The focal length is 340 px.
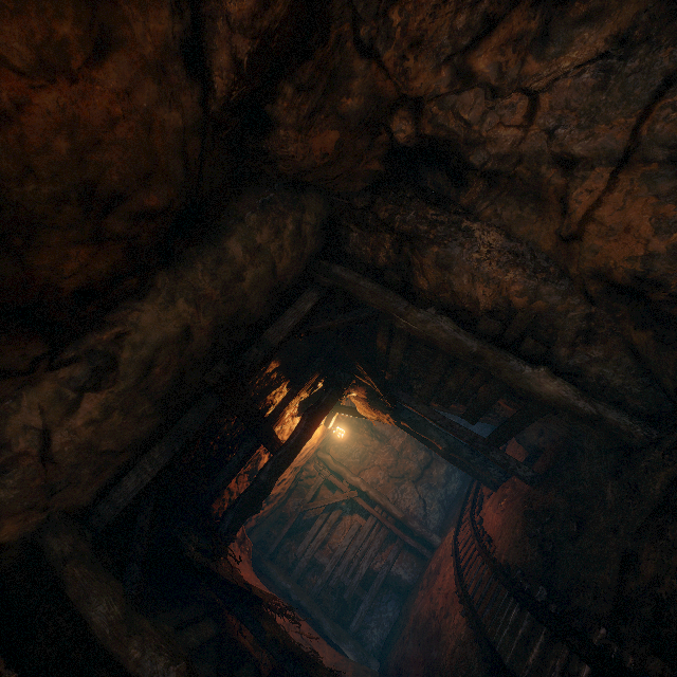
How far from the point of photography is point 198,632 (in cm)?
401

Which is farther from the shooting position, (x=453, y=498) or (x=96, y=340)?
(x=453, y=498)

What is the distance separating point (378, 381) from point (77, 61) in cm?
539

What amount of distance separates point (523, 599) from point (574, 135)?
4813 millimetres

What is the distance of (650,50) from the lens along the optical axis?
286cm

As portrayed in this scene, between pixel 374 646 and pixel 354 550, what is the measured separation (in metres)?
2.41

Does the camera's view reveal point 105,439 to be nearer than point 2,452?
No

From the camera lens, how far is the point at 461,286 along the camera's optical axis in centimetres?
416

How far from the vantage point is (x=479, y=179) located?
411 centimetres

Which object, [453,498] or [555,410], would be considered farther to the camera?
[453,498]

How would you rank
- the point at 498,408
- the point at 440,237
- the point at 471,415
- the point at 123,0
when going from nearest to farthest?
the point at 123,0 → the point at 440,237 → the point at 471,415 → the point at 498,408

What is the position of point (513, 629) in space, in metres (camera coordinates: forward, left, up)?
(3.77, -1.95, -3.25)

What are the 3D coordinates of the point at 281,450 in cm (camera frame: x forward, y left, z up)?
(619, 104, -204)

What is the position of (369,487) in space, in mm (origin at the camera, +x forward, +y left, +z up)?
(10930, -1008, -4799)

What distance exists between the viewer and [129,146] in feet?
8.63

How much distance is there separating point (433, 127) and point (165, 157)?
2.78m

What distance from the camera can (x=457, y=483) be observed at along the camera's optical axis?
38.7 feet

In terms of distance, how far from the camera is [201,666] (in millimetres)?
4070

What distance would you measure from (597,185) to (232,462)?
19.5ft

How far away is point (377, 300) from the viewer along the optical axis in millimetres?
4410

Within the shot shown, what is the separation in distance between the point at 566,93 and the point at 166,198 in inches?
153

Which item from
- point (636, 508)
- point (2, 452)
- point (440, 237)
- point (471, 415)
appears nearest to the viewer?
point (2, 452)

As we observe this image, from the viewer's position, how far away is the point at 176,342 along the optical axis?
3707 millimetres
